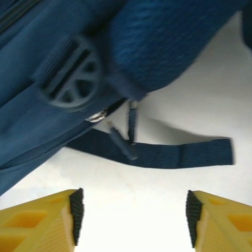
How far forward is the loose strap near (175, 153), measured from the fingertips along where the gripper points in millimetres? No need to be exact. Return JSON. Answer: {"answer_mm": 112}
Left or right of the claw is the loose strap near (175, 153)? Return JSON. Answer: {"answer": "right"}
